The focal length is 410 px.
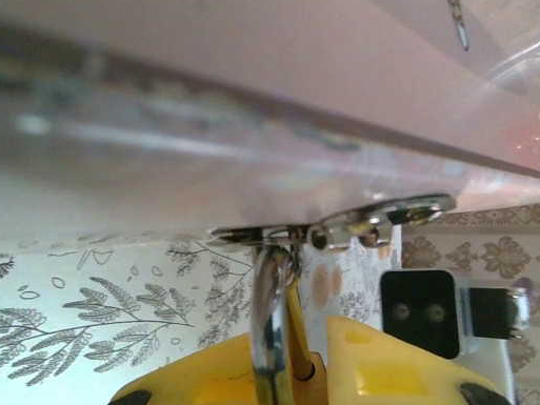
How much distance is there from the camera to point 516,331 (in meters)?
0.182

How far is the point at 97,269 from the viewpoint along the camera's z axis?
0.542ft

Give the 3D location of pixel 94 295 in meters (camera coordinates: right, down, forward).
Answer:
(-0.068, 0.036, 0.164)

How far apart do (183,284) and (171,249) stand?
2.0 centimetres

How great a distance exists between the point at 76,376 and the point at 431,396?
140mm

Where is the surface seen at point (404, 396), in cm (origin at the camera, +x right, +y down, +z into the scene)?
(2.0, 2.9, 6.0)

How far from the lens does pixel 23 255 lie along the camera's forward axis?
140 millimetres

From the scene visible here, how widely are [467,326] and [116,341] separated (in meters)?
0.156

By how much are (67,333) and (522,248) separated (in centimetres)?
67.3

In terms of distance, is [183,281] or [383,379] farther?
[183,281]

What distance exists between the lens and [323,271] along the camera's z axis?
37.0cm

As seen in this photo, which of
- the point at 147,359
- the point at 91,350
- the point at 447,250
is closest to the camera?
the point at 91,350

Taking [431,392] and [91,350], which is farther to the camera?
[91,350]

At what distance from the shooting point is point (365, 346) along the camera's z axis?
0.249 feet

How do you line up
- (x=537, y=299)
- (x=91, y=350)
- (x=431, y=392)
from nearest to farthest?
(x=431, y=392) → (x=91, y=350) → (x=537, y=299)

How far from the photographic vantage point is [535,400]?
590 mm

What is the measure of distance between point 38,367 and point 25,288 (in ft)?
0.090

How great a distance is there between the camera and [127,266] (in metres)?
0.178

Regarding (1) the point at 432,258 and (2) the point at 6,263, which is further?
(1) the point at 432,258

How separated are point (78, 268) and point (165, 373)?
102mm

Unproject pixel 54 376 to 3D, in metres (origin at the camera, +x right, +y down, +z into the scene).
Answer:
(-0.075, 0.060, 0.149)

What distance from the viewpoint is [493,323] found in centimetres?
18.5

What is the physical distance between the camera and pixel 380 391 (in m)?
0.073
